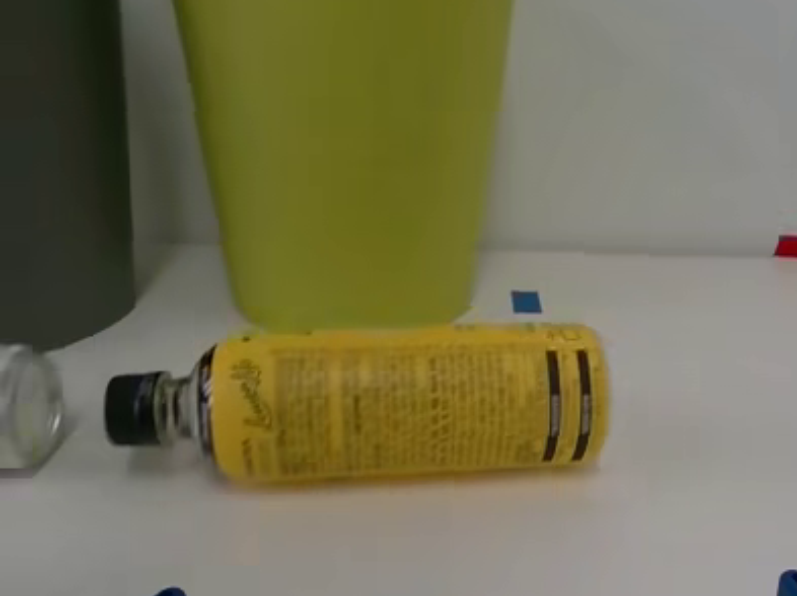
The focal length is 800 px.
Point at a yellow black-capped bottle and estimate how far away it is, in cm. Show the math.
Pixel: (386, 404)
Edge pixels: (103, 418), (606, 395)
Size in the image = sqrt((606 - 103)^2 + (418 - 395)^2) = 504 px
Real size: about 20.4 cm
Distance = focal length * real size / size in the image = 800 * 20.4 / 504 = 32.4 cm
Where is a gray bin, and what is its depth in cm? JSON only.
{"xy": [59, 108], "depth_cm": 39.0}
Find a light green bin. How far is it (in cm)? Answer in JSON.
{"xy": [341, 104], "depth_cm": 39.5}
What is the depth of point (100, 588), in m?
0.284
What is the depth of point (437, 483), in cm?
35.0
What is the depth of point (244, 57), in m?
0.386
